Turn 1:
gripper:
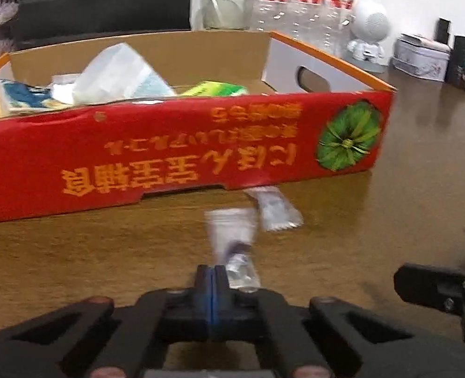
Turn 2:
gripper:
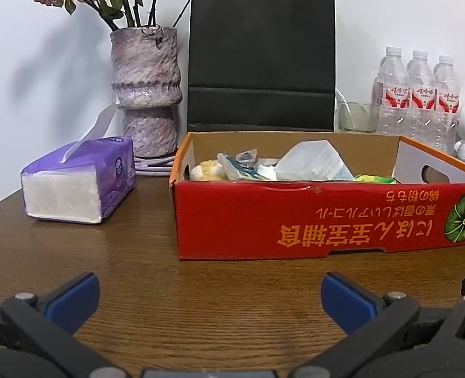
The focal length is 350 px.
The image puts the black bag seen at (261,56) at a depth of 0.567 metres.
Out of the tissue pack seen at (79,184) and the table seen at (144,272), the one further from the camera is the tissue pack.
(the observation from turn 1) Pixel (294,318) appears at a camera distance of 0.085 metres.
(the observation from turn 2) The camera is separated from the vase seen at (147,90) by 0.587 metres.
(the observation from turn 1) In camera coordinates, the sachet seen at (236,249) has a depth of 0.196 metres.
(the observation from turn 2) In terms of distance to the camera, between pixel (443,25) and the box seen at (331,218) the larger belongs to pixel (443,25).
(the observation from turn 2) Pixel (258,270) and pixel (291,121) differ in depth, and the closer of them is pixel (258,270).
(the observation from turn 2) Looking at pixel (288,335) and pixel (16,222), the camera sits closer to pixel (288,335).
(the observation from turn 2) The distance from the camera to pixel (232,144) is 0.494 metres.
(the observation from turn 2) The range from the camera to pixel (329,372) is 0.061 metres.
